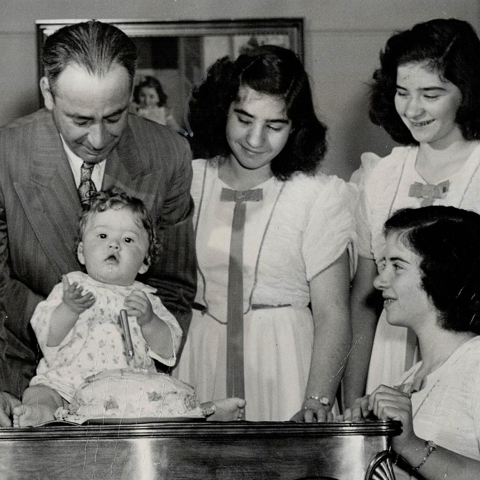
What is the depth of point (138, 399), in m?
2.385
